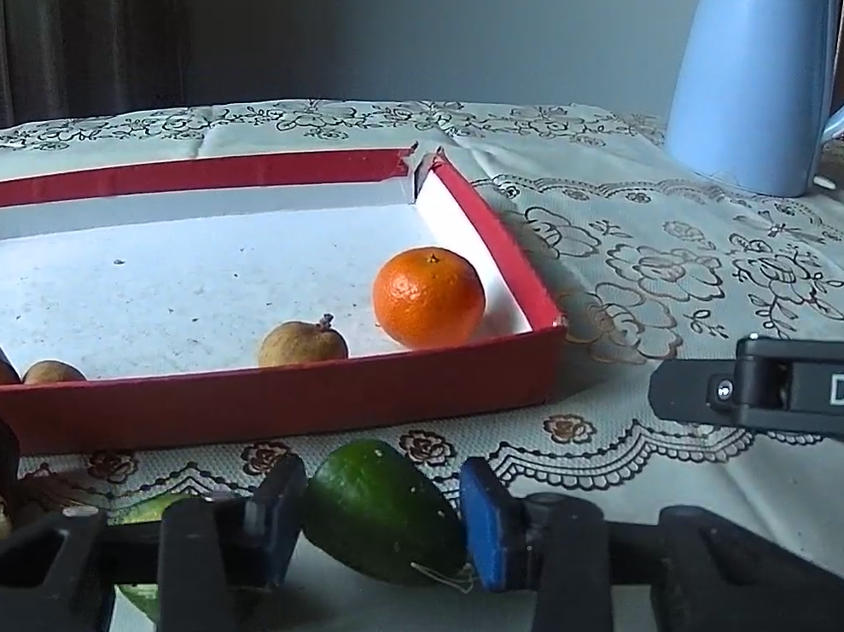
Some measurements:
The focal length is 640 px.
- width of the cut green fruit located at (377,515) in scene: 2.8 cm.
- the cut green fruit located at (377,515) depth estimate: 14.0 cm.
- the cut green fruit located at (377,515) len: 4.2 cm.
